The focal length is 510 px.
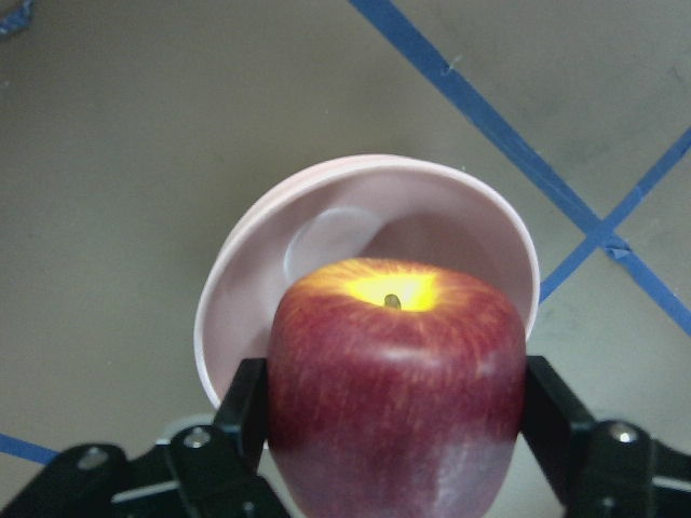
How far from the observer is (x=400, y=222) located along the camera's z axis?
0.198m

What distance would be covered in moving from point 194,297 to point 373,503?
0.120 meters

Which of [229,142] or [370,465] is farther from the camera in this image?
[229,142]

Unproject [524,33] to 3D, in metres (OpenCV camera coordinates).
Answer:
(0.064, -0.085, 0.191)

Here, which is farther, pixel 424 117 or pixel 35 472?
pixel 35 472

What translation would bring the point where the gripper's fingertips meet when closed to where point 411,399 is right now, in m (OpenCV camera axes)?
(0.002, -0.006, -0.043)

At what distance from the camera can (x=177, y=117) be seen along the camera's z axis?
175 millimetres

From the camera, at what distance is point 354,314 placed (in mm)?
126

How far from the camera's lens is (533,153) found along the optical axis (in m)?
0.216

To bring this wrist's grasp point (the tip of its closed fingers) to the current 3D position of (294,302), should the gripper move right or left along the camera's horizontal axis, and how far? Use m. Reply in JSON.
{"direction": "left", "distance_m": 0.028}

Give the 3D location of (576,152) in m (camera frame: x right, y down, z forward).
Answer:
(0.097, -0.046, 0.220)

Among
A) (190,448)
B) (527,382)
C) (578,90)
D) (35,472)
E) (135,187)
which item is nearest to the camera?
(190,448)

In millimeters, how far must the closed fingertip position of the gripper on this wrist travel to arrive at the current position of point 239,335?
63

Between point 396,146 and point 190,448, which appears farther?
point 396,146

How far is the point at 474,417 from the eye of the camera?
4.69 inches

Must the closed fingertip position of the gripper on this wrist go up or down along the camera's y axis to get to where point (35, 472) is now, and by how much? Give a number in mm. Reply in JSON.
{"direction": "down", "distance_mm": 60}

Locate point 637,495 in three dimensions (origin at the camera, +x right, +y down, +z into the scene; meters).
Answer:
(0.045, 0.038, 0.080)

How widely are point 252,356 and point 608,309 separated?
0.628 feet

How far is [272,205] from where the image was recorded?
0.180 m

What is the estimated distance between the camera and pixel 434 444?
117 mm

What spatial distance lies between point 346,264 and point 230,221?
6.8 cm

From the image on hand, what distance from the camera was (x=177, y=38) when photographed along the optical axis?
164mm

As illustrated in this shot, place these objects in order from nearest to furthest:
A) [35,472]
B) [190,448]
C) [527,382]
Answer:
[190,448], [527,382], [35,472]

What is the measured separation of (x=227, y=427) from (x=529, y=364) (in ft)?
0.268

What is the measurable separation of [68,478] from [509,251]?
0.156 meters

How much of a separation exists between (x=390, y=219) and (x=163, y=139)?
0.088 meters

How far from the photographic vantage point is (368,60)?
182 millimetres
